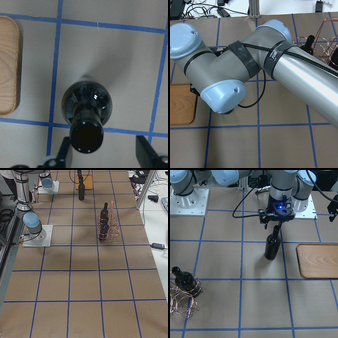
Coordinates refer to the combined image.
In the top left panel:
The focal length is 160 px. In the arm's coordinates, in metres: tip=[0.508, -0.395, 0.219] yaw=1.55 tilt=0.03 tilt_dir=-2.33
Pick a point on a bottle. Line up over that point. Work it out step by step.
Bottle: at (86, 105)
Going straight down, the gripper lands at: (101, 124)
Error right in the image: about -0.018 m
Error up in the image: about 0.032 m
Image right, in the arm's axes = (cos(yaw), sin(yaw)) = (cos(1.55), sin(1.55)) = (0.021, 1.000)
Image up, in the arm's axes = (-sin(yaw), cos(yaw)) = (-1.000, 0.021)
Move = error right * image right + error up * image up = -0.018 * (0.021, 1.000) + 0.032 * (-1.000, 0.021) = (-0.032, -0.017) m
Goal = tip + move = (0.508, -0.395) + (-0.032, -0.017) = (0.476, -0.412) m
Length of the move = sqrt((-0.032)^2 + (-0.017)^2) = 0.036 m
Lined up already (within 0.02 m)? 0.036 >= 0.02, so no
